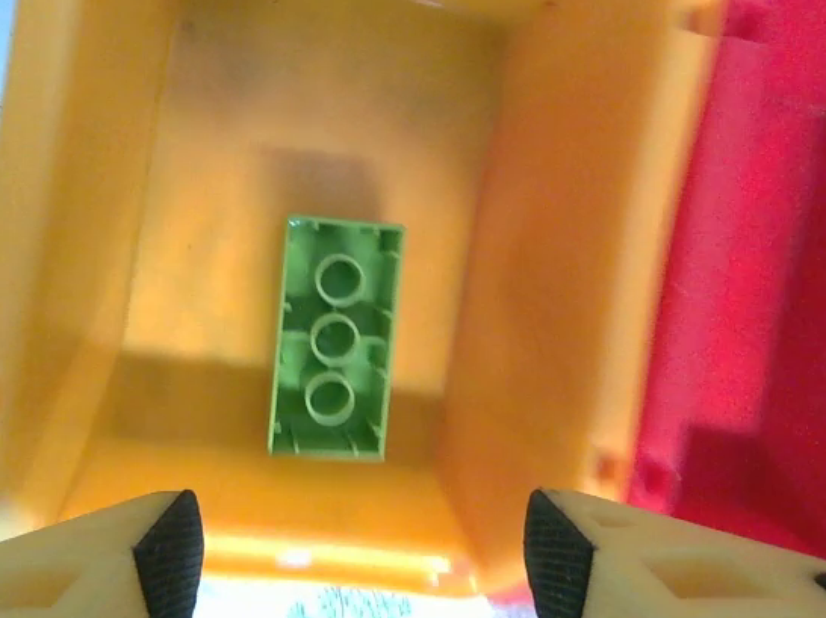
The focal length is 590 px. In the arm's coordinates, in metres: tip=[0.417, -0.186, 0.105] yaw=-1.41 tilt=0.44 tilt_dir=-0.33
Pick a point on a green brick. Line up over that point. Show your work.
Green brick: pixel (342, 265)
Spot straight below the gripper: (307, 416)
Gap right in the image ≈ 0.010 m
Gap up in the image ≈ 0.041 m
Image right, in the arm's axes = (cos(yaw), sin(yaw)) = (cos(-1.41), sin(-1.41)) = (0.160, -0.987)
Image up, in the arm's axes = (-sin(yaw), cos(yaw)) = (0.987, 0.160)
Move = gap right × image right + gap up × image up = 0.010 × (0.160, -0.987) + 0.041 × (0.987, 0.160) = (0.042, -0.003) m
New position = tip + move = (0.417, -0.186) + (0.042, -0.003) = (0.459, -0.189) m
Distance to move = √(0.042² + (-0.003)²) = 0.042 m
Lined up already (within 0.02 m)? 0.042 ≥ 0.02, so no
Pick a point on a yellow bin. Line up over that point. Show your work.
Yellow bin: pixel (490, 97)
Spot straight below the gripper: (307, 416)
Gap right in the image ≈ 0.060 m
Gap up in the image ≈ 0.092 m
Image right, in the arm's axes = (cos(yaw), sin(yaw)) = (cos(-1.41), sin(-1.41)) = (0.160, -0.987)
Image up, in the arm's axes = (-sin(yaw), cos(yaw)) = (0.987, 0.160)
Move = gap right × image right + gap up × image up = 0.060 × (0.160, -0.987) + 0.092 × (0.987, 0.160) = (0.100, -0.044) m
New position = tip + move = (0.417, -0.186) + (0.100, -0.044) = (0.517, -0.230) m
Distance to move = √(0.100² + (-0.044)²) = 0.109 m
Lined up already (within 0.02 m)? 0.109 ≥ 0.02, so no
